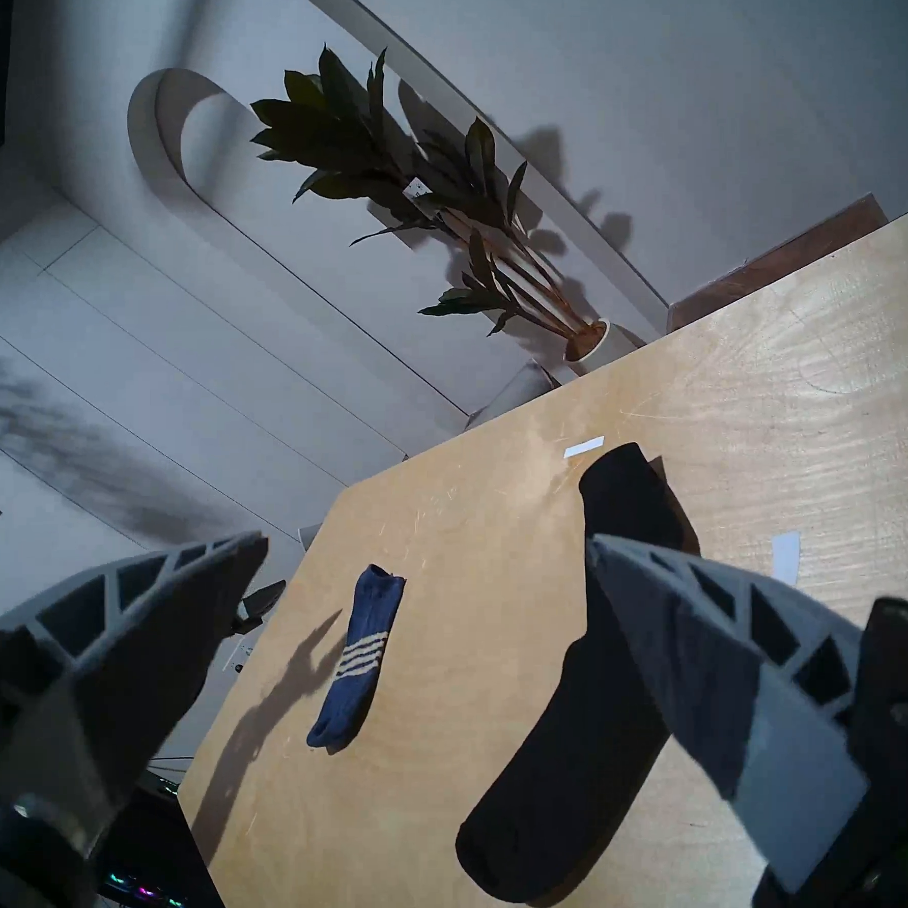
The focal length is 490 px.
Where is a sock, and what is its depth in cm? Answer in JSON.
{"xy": [376, 594], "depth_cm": 55.1}
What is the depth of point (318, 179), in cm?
151.3
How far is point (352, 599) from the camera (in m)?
0.63
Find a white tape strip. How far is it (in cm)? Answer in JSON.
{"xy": [788, 541], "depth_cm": 23.4}
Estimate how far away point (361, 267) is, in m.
2.33
